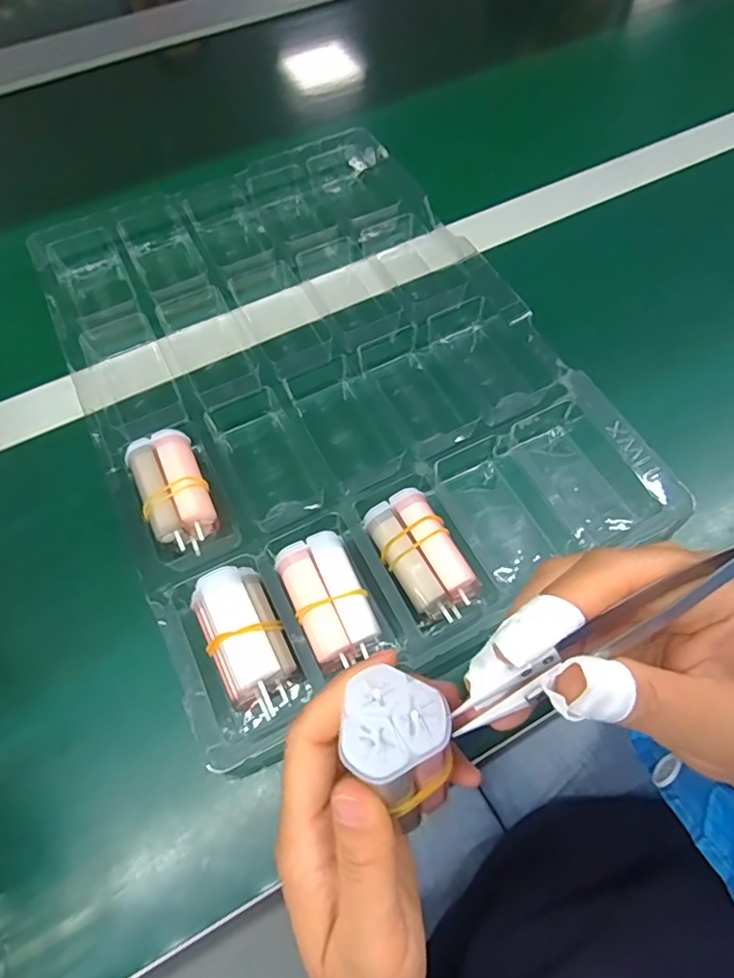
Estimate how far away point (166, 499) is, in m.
0.30
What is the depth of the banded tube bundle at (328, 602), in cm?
28.4
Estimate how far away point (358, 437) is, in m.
0.34
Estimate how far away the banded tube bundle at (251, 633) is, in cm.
27.5
